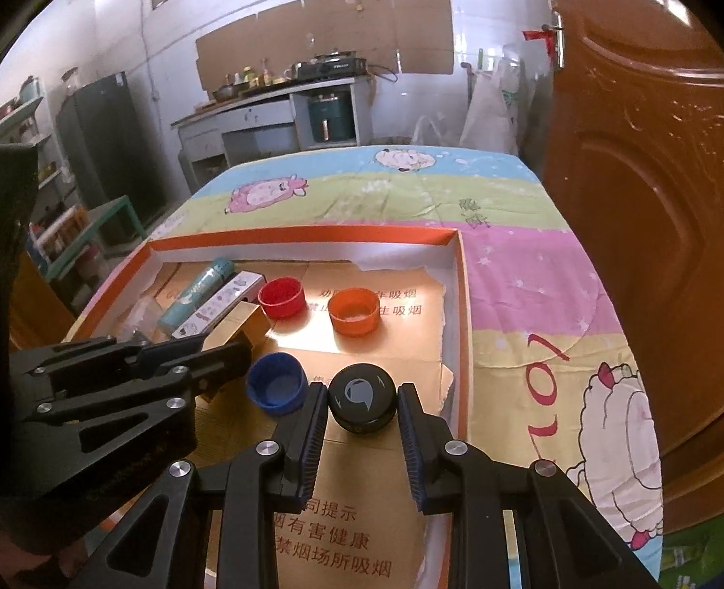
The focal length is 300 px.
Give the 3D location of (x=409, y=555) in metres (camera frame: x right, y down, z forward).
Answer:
(0.019, 0.106, 0.085)

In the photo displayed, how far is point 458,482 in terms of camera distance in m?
0.064

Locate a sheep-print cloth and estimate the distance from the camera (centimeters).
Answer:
[538,283], 19.3 centimeters

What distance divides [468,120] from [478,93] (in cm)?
15.3

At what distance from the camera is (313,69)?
114.9 cm

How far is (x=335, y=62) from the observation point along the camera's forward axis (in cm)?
111.7

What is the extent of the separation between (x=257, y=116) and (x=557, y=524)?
5.797 ft

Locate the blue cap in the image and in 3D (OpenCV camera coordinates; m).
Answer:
(277, 382), at (-0.044, 0.045, 0.145)

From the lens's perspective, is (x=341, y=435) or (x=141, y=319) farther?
(x=141, y=319)

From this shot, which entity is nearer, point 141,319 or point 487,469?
point 487,469

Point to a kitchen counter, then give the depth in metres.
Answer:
(255, 115), 1.335 metres

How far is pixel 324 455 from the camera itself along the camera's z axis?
12.1cm

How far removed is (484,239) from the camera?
23.7 cm

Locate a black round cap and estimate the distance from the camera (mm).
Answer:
(363,401), 115 mm

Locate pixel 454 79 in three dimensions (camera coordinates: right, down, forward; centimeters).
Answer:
(55.6, -132.6, 139.8)

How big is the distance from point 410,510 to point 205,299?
195 millimetres

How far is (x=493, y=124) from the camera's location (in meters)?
1.005

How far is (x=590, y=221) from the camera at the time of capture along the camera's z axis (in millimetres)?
519

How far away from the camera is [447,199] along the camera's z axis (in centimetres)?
29.5

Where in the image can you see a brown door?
(658,202)

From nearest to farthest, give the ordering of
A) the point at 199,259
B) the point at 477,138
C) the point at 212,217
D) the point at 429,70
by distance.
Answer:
the point at 199,259 → the point at 212,217 → the point at 477,138 → the point at 429,70

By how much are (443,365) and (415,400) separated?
0.045m
